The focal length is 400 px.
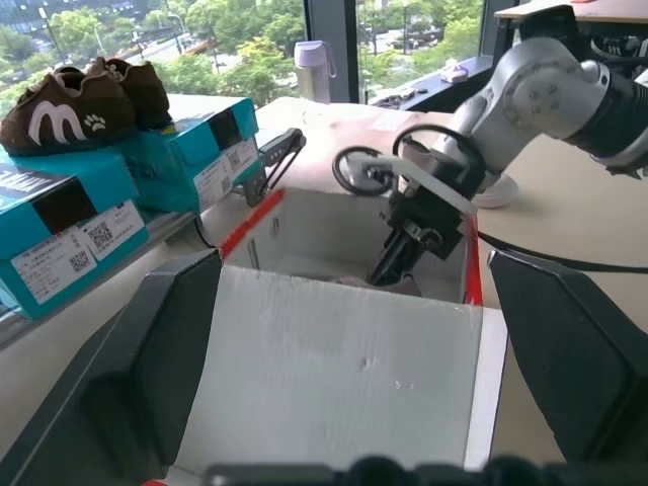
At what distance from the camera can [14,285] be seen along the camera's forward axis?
0.307 meters

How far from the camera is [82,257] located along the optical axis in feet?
1.156

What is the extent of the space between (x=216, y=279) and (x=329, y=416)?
6.61 inches

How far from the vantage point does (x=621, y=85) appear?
28.5cm

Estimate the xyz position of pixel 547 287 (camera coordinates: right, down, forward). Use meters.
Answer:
(0.046, 0.009, 0.080)

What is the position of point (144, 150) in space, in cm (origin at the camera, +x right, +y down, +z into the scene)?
(-18.0, -9.6, 40.7)

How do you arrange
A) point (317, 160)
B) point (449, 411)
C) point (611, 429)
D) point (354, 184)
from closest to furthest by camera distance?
point (611, 429) → point (449, 411) → point (354, 184) → point (317, 160)

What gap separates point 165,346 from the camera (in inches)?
2.72

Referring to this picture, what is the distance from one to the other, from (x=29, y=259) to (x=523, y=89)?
1.302 feet

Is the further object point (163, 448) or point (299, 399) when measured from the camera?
point (299, 399)

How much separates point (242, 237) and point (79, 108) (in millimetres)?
182

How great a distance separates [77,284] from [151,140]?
0.502 ft

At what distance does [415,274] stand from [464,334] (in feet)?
0.554

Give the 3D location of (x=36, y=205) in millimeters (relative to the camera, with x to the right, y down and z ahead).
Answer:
(-221, -31, 309)

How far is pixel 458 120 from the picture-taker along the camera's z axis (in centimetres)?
33.8

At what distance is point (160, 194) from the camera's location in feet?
1.418

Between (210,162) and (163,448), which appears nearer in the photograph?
(163,448)

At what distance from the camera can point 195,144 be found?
40.5cm

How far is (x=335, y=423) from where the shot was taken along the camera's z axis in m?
0.232

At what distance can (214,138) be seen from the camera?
0.424 m

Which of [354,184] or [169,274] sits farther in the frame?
[354,184]

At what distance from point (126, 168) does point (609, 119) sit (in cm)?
40.1

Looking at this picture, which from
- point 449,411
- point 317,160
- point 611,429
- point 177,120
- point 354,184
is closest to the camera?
point 611,429
